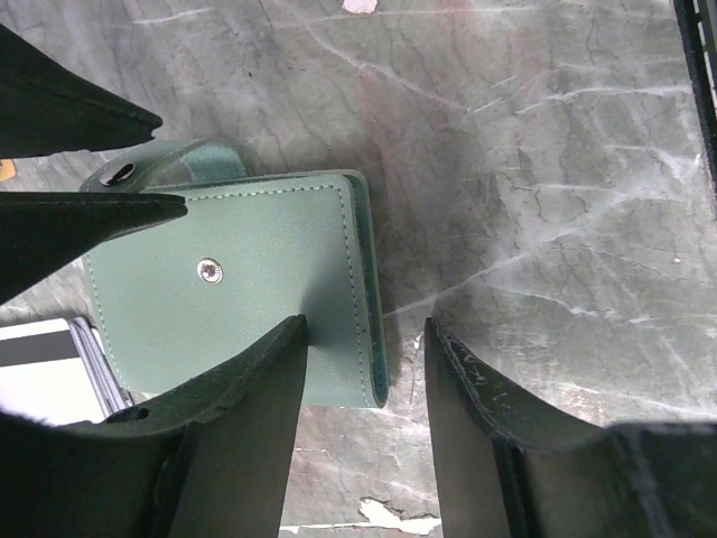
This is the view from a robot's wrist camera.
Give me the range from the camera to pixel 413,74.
14 cm
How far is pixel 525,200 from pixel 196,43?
11 cm
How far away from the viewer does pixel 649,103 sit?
12 cm
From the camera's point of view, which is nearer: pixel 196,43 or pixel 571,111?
pixel 571,111
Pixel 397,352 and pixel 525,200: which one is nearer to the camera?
pixel 525,200
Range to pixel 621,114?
12 cm
